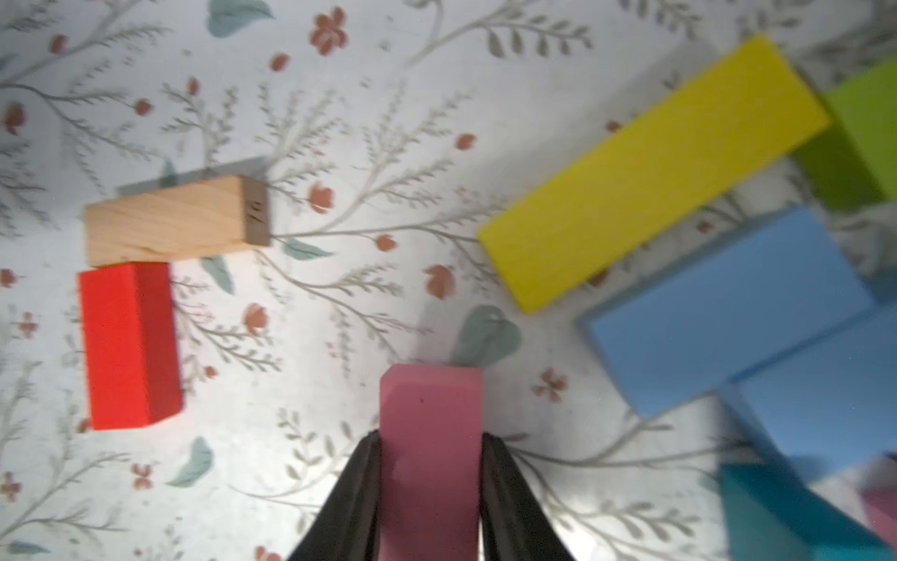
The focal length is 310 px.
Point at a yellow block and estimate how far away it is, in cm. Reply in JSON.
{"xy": [745, 113], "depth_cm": 8.3}
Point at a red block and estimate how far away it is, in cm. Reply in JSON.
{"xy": [126, 293], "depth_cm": 12.3}
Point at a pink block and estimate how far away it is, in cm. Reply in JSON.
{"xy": [431, 398], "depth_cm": 8.6}
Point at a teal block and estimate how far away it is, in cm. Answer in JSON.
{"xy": [783, 524], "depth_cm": 7.7}
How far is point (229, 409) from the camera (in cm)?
13.0
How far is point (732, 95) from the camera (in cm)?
8.4
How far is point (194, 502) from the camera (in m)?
0.133
